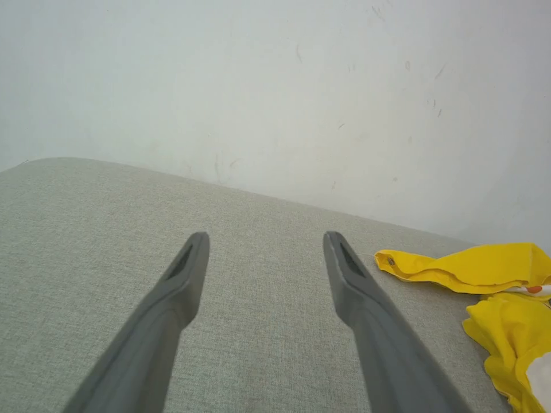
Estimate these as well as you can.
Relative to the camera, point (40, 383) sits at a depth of 16.9 cm.
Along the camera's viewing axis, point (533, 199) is 61.0 cm out.
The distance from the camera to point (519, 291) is 28.8 cm.
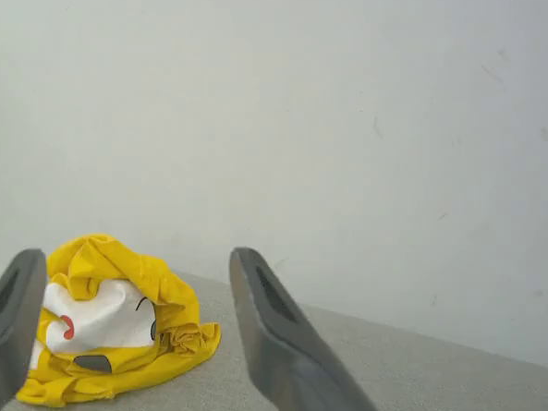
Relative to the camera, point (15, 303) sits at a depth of 7.7 cm.
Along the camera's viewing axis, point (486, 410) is 45.2 cm out.
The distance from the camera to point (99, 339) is 32.7 cm.
